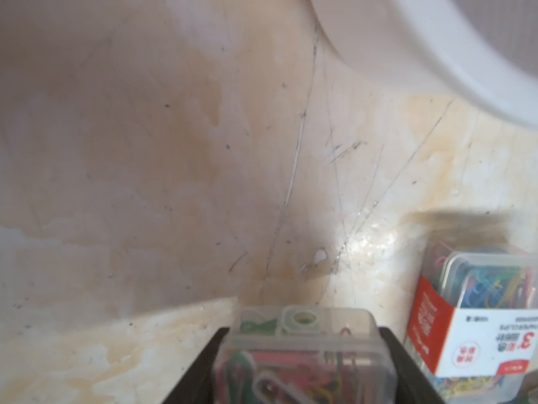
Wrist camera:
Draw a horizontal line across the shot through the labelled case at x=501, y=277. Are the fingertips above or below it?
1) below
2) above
1
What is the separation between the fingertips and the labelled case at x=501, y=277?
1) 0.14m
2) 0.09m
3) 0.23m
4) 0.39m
2
